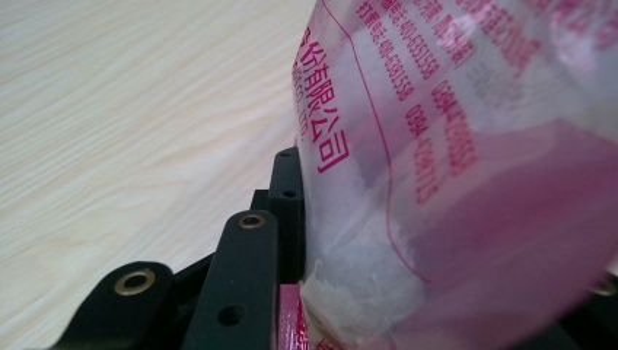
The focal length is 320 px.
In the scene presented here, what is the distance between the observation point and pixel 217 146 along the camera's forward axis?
0.170 meters

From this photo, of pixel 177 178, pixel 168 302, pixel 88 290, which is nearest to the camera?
pixel 168 302

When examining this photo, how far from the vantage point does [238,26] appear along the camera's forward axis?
0.757 ft

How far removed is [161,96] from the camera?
0.196 metres

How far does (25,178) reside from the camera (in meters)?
0.170

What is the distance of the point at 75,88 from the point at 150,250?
14.2 centimetres

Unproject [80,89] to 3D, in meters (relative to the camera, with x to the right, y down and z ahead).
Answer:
(-0.151, -0.057, 0.207)

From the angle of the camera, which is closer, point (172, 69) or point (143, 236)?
point (143, 236)

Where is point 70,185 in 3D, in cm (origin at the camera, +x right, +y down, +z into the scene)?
(-12.5, 0.6, 16.5)

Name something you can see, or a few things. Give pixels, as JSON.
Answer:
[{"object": "bag", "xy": [451, 146]}]

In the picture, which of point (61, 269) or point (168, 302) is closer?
point (168, 302)

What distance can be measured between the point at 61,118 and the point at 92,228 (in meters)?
0.089

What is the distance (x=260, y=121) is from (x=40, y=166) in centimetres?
12.4

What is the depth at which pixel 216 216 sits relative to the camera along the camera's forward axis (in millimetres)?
147

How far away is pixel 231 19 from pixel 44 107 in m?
0.137

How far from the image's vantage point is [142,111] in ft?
0.624

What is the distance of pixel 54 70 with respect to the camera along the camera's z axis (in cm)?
22.2

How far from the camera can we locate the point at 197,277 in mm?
69
